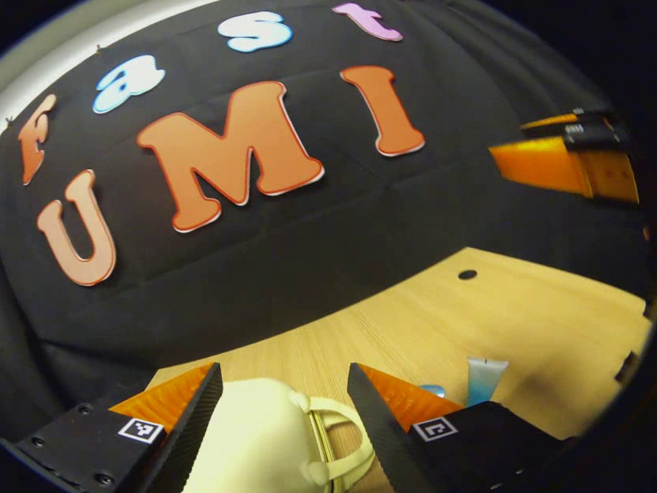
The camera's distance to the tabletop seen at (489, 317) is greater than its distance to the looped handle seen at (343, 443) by 17.9 centimeters.
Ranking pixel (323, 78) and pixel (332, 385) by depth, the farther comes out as pixel (323, 78).
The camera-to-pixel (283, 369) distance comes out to 53.1 centimeters.
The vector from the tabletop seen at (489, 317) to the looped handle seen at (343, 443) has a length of 39.9 centimeters.
